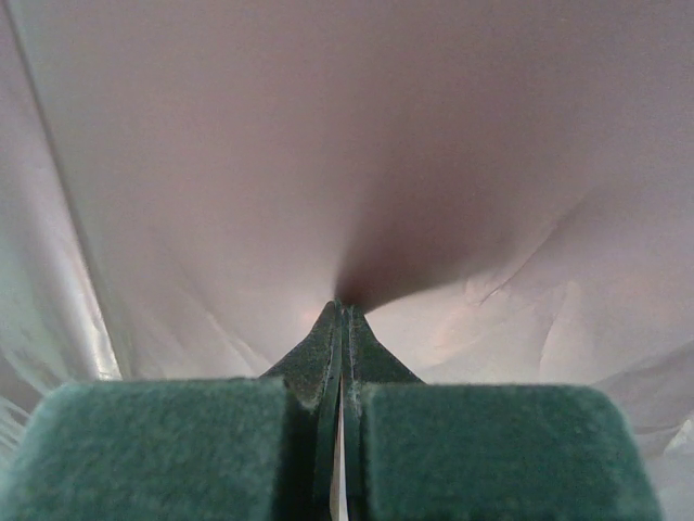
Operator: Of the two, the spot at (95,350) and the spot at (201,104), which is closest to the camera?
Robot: It's the spot at (201,104).
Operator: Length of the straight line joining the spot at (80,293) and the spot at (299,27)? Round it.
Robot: About 17 cm.
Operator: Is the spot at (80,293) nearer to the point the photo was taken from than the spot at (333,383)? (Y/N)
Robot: N
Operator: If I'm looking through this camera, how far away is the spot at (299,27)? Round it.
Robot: Its depth is about 11 cm.
